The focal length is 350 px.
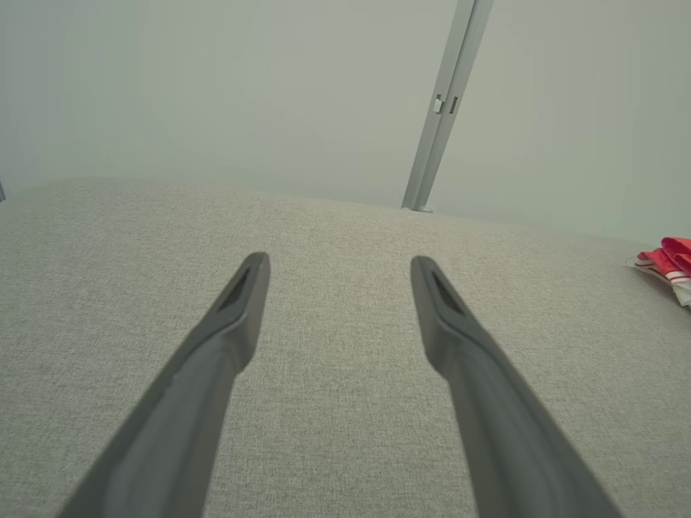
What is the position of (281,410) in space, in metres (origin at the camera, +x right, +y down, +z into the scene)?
(-0.040, 0.096, 0.221)

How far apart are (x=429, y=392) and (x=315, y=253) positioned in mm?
172

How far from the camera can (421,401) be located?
0.802 feet

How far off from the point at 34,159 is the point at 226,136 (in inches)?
16.45

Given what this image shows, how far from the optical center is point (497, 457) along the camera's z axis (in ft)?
0.194

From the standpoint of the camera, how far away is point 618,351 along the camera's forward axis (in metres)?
0.321

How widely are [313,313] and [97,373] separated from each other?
155mm

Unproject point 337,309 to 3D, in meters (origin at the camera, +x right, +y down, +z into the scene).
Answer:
(-0.007, 0.043, 0.297)

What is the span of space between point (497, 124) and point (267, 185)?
1.677ft

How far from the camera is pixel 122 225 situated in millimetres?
346

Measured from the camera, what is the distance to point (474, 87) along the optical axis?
0.706 metres

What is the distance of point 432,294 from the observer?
8.9 centimetres

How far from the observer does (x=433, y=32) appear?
0.639 meters

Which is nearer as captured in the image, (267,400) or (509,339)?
(267,400)

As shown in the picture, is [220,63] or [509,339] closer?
[509,339]

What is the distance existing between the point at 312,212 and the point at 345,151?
34.3 cm

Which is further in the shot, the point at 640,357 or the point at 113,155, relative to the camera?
the point at 113,155

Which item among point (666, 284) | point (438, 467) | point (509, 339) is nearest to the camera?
point (438, 467)

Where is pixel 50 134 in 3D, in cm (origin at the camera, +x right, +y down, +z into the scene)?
(-60.4, -25.6, 65.6)

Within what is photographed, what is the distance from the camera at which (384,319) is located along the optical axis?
29.9cm

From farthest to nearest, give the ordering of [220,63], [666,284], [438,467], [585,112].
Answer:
[585,112]
[220,63]
[666,284]
[438,467]

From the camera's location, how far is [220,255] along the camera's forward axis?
12.96 inches

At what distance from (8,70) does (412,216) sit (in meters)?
0.794
